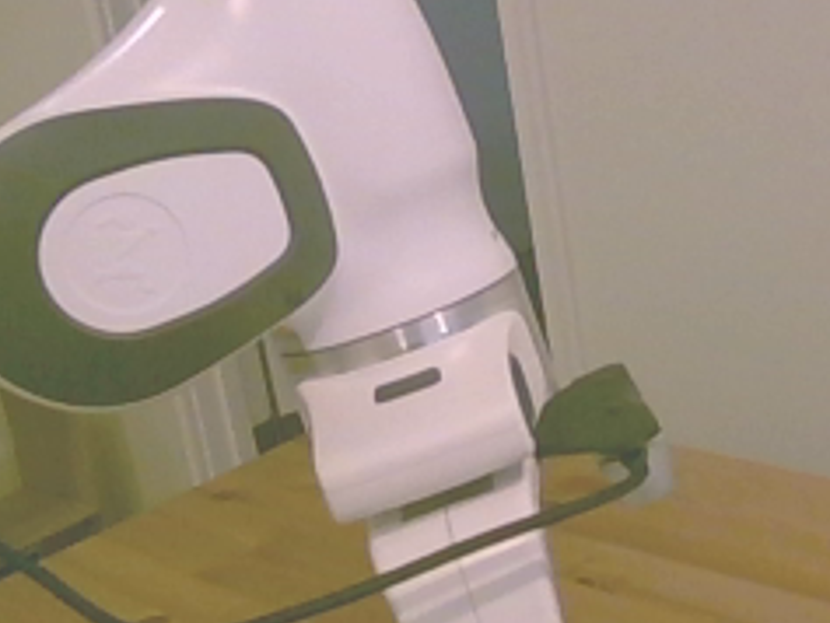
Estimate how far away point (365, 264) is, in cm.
43.4
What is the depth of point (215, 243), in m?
0.392
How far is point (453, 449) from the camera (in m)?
0.397
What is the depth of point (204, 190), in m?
0.391
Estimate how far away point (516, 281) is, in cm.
46.7
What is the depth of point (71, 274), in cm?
37.7
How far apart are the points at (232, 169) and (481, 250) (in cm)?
9.2
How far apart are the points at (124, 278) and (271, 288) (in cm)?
4.2
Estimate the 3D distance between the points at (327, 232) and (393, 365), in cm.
5.0
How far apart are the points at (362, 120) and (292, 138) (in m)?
0.027
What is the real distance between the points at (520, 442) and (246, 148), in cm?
11.7
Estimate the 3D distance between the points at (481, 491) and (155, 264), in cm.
11.4
